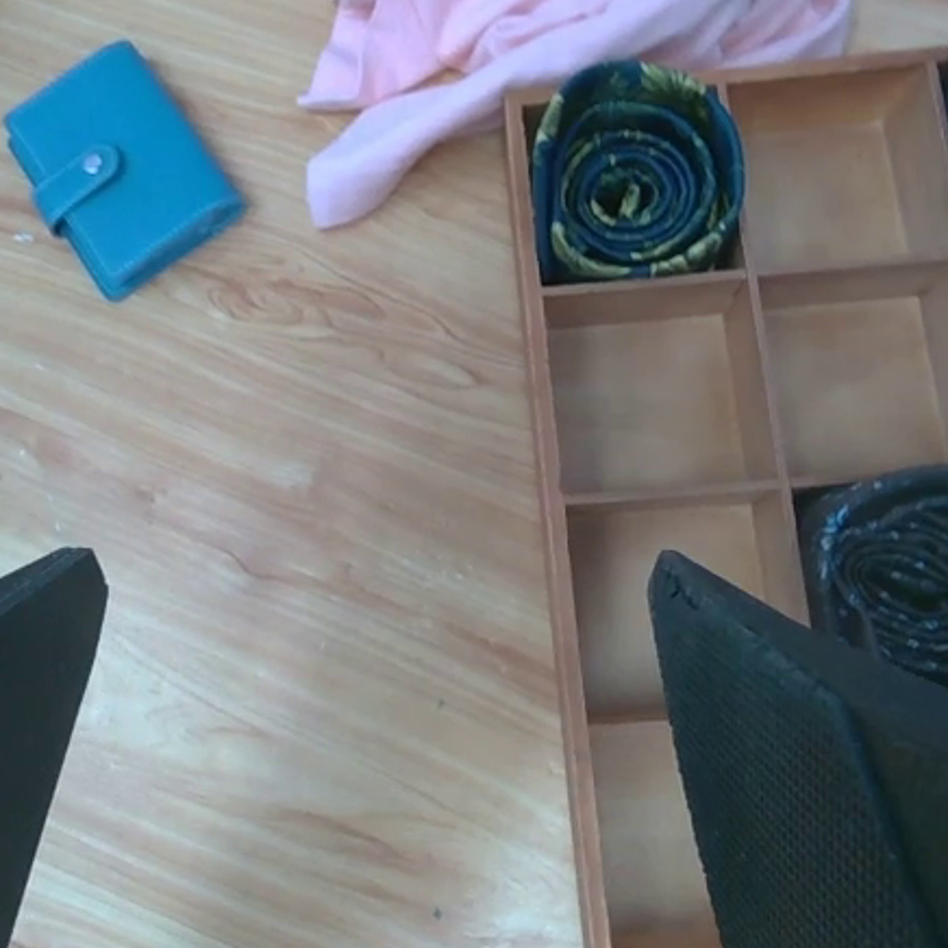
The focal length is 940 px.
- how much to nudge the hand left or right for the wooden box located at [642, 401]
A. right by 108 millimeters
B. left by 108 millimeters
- A
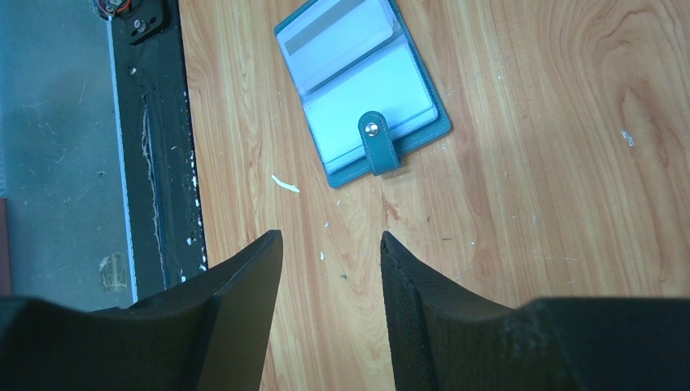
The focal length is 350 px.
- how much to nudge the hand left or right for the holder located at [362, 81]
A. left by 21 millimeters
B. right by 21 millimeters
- B
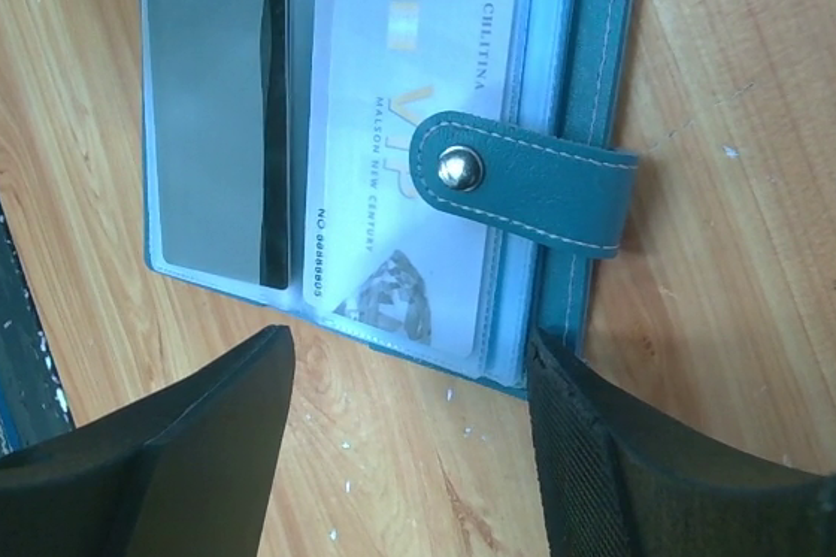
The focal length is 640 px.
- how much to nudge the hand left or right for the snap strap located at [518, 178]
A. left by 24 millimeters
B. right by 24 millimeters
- B
